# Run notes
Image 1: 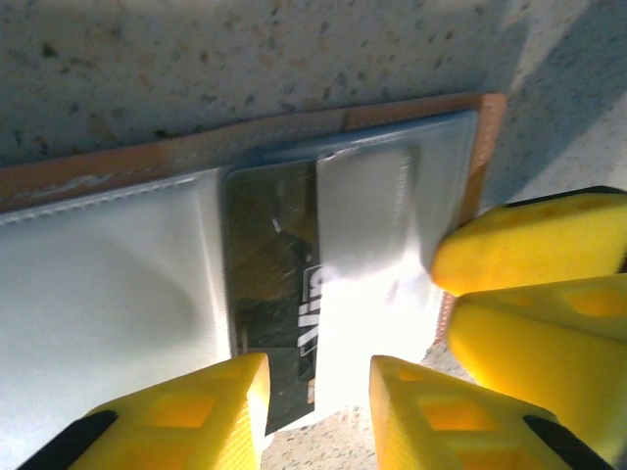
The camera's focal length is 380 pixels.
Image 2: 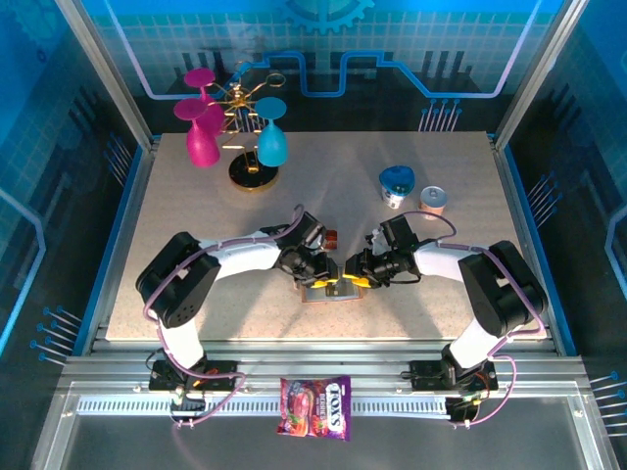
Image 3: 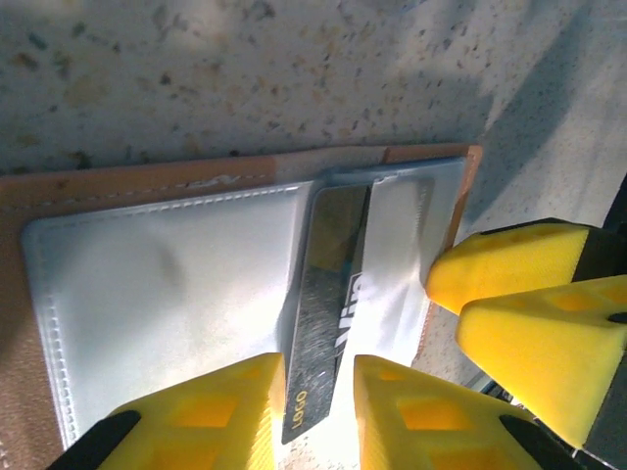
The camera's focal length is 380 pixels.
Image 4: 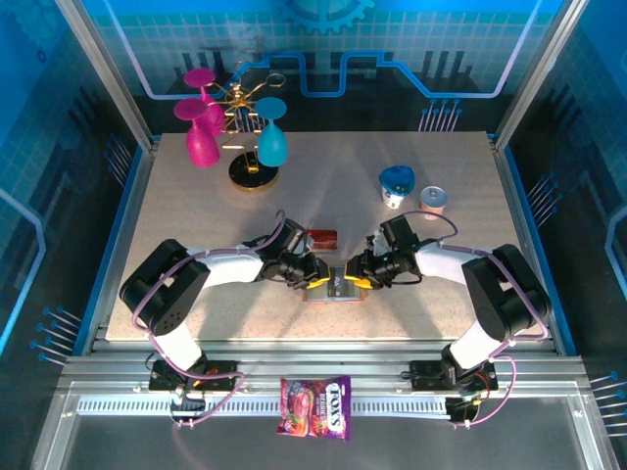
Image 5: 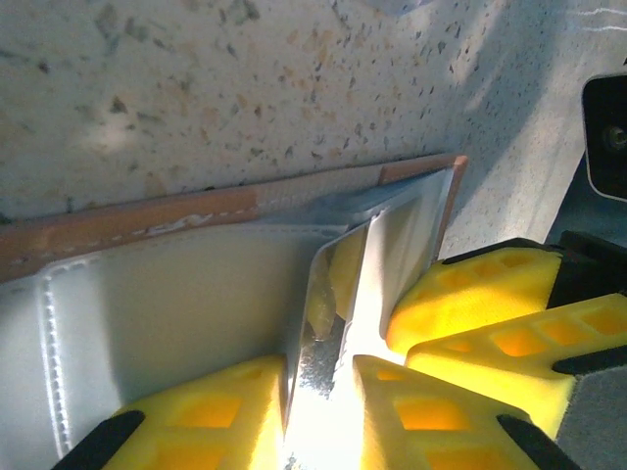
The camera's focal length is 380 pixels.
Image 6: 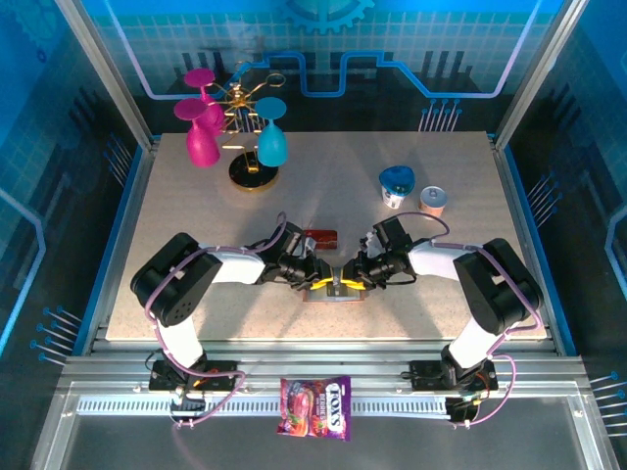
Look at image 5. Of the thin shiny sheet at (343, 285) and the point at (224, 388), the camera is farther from the thin shiny sheet at (343, 285).
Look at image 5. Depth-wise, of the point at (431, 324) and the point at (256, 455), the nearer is the point at (256, 455).
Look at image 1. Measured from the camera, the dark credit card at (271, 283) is 0.092 metres away.
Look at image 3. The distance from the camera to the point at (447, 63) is 0.124 metres.
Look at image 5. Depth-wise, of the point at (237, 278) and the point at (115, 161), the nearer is the point at (115, 161).
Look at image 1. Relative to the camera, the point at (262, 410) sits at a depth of 0.084 metres.
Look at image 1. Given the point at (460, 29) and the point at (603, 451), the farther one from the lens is the point at (460, 29).
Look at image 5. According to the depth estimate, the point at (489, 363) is 0.095 metres from the camera.
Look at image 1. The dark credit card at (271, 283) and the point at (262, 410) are 0.028 metres apart.
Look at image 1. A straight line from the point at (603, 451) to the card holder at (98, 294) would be 0.098 metres long.
